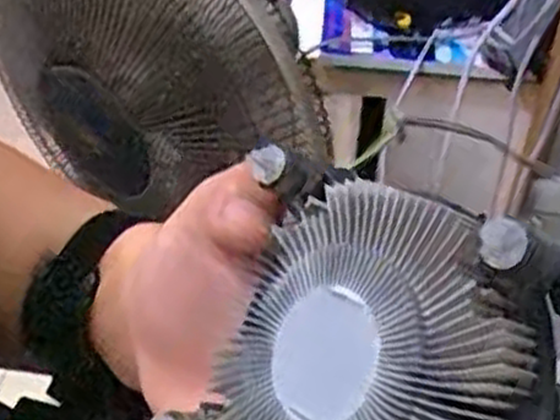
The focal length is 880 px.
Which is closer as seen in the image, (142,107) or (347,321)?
(347,321)

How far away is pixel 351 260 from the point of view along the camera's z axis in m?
0.208

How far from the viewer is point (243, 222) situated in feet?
0.758

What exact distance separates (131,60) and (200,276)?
20.63 inches

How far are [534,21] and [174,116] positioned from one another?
314mm

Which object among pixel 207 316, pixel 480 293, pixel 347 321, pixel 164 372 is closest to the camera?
pixel 480 293

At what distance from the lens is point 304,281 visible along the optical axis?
21.6cm

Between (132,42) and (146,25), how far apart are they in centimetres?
2.5

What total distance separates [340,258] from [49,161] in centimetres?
69.3

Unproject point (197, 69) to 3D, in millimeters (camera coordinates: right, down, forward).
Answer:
(-67, -115, 715)

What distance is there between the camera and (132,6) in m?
0.728

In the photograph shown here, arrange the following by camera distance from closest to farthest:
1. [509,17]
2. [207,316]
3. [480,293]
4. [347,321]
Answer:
1. [480,293]
2. [347,321]
3. [207,316]
4. [509,17]

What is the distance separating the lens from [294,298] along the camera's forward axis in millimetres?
216

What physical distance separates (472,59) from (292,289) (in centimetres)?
85.6

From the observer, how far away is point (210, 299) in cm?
26.8

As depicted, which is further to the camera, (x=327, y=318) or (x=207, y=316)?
(x=207, y=316)

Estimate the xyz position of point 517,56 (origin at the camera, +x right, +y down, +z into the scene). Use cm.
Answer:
(26.4, -17.0, 96.0)

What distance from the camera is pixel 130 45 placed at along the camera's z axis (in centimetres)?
75.2

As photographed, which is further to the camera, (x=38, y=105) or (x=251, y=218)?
(x=38, y=105)

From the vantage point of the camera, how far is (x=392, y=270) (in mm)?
199

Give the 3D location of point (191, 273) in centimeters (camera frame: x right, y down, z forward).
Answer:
(-2.7, 1.9, 27.0)

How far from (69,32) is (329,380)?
0.625 meters

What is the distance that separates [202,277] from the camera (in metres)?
0.268
